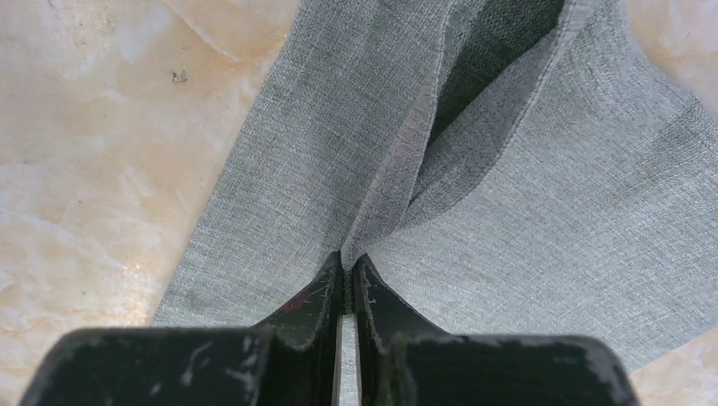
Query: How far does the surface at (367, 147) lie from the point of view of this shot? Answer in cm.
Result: 15.4 cm
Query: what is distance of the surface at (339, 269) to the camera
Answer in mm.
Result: 118 mm
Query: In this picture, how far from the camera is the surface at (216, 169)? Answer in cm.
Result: 15.8 cm
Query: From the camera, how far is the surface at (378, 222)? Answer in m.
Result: 0.148 m
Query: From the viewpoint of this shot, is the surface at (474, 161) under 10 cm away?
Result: no
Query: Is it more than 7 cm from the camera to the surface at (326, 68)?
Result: yes
